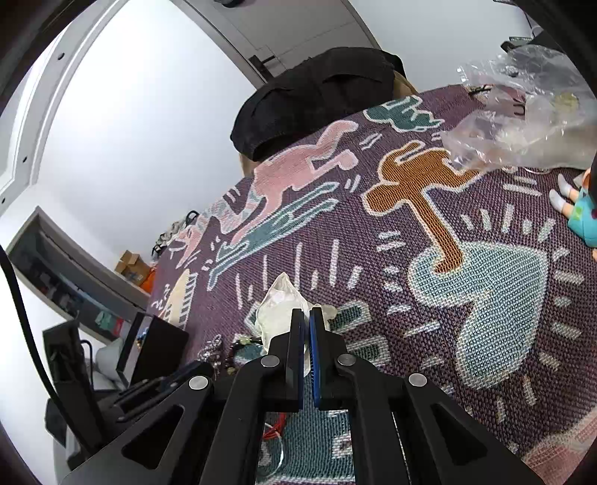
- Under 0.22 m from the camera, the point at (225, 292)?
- nope
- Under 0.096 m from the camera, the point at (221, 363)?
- nope
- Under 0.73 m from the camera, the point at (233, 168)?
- nope
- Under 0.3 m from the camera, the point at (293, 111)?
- nope
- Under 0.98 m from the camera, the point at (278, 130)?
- yep
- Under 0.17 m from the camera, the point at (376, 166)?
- nope
